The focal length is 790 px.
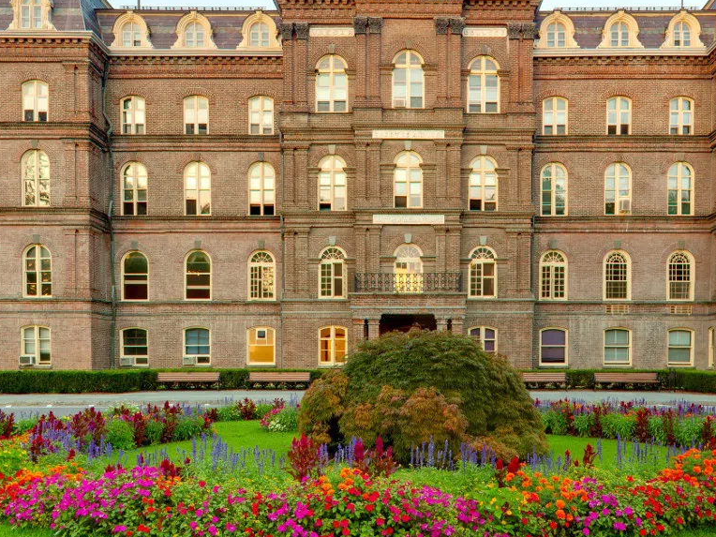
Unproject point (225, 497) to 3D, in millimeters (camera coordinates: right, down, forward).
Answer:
(-1385, 2440, 8166)

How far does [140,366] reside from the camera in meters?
35.4

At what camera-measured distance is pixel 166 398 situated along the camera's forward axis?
27994 millimetres

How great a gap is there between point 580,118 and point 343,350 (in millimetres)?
15118

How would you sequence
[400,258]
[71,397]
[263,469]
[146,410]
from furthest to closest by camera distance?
[400,258] > [71,397] > [146,410] > [263,469]

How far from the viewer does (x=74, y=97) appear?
116ft

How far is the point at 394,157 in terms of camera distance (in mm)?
33818

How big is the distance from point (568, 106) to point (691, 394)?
14234 millimetres

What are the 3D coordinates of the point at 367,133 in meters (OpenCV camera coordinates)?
(0.54, -5.45, 33.90)

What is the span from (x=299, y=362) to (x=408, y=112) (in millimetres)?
11432

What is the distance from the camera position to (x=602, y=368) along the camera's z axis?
33.9 m

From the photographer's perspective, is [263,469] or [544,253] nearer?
[263,469]

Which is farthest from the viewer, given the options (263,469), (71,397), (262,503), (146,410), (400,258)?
(400,258)

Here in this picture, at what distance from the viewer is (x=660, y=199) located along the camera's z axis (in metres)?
35.9

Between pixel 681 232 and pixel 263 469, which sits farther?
pixel 681 232

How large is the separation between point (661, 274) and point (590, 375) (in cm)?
730

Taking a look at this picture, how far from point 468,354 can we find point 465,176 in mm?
23249

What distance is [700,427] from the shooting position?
12948 mm

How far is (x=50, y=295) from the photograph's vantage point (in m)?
35.0

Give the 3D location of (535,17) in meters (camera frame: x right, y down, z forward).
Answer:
(7.86, -10.71, 35.49)

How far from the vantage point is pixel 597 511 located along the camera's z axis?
7.85m

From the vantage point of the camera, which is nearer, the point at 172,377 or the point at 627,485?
the point at 627,485

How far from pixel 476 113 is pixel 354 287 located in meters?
9.14
